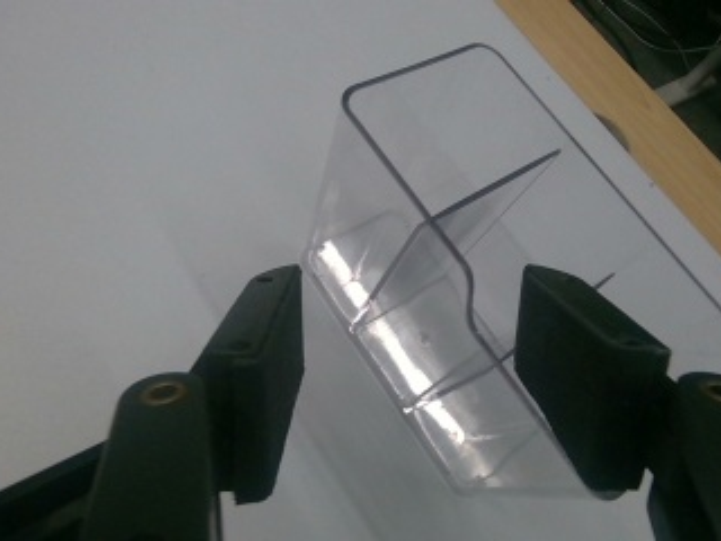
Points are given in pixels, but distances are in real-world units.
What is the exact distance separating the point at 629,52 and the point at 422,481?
1814 mm

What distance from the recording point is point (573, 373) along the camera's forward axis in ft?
0.264

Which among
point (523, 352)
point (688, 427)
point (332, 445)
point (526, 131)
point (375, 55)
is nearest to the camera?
point (688, 427)

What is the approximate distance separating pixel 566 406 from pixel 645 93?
1.206 ft

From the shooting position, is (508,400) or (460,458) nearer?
(508,400)

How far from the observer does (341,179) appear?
0.513 feet

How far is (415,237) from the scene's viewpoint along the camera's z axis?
136 millimetres

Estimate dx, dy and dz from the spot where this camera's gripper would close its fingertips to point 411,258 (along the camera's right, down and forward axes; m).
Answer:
(0.007, -0.010, 0.030)

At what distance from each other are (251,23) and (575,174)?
0.686 ft

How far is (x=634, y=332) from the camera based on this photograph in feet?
0.243

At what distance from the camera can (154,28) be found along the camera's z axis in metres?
0.262

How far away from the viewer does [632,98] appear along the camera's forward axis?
1.171ft

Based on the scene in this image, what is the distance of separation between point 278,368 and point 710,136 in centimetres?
168.2

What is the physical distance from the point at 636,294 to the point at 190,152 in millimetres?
200

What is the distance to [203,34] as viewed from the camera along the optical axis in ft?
0.880

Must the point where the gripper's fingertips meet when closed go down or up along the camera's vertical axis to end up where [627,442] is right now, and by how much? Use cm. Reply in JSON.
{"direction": "down", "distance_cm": 1.9}

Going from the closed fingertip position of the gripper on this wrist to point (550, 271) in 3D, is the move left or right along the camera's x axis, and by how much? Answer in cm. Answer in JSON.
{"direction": "right", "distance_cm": 2.9}

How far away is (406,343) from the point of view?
176 millimetres

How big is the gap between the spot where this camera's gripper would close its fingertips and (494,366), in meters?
0.042

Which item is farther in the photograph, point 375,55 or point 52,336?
point 375,55

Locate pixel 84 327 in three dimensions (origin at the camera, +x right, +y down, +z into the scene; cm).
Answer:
(-10.9, 2.3, 19.1)

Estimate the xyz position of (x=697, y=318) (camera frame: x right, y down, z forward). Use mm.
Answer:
(107, 15, 156)

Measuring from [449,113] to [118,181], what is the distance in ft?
0.488

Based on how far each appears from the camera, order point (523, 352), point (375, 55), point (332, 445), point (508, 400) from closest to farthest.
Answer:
1. point (523, 352)
2. point (508, 400)
3. point (332, 445)
4. point (375, 55)

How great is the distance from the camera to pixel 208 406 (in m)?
0.070

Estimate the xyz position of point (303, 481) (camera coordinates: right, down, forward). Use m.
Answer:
(-0.022, 0.082, 0.189)

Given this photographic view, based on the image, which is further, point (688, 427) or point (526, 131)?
point (526, 131)
